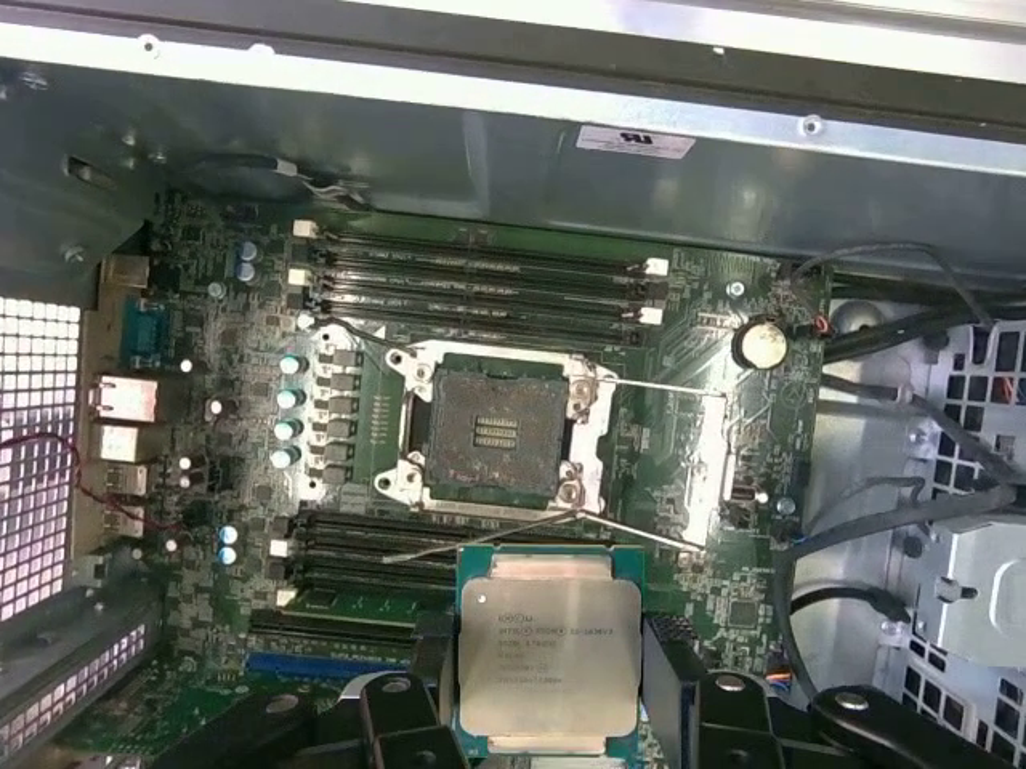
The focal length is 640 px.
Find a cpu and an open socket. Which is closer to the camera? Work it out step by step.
Cpu: at (545, 649), depth ≈ 14.6 cm
Open socket: at (494, 423), depth ≈ 28.3 cm
Compare the depths: 14.6 < 28.3
Answer: cpu
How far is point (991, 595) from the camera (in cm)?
20.9
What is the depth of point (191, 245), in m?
0.281
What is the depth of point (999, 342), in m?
0.267
